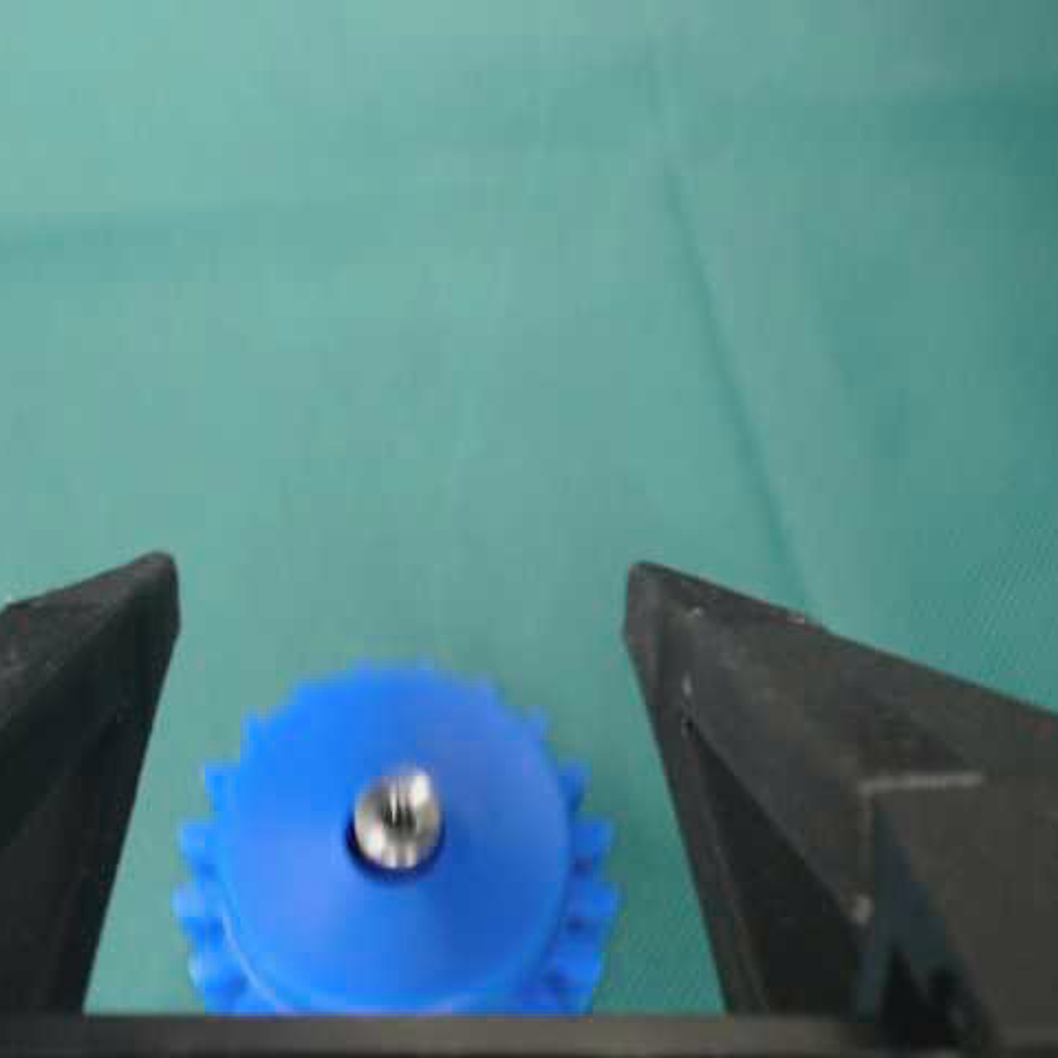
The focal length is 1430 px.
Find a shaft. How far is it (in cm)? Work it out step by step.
Location: (397, 818)
Edges: (397, 772), (397, 869)
Span in the image = 869 - 772 = 97 px
True span ≈ 1.3 cm
Depth = focal length * true span / span in the image = 1430 * 1.3 / 97 = 19.2 cm
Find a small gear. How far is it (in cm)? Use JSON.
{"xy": [397, 880], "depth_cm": 19.3}
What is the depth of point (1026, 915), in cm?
8.1
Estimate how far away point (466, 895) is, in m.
0.19
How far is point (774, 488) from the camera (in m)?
0.27
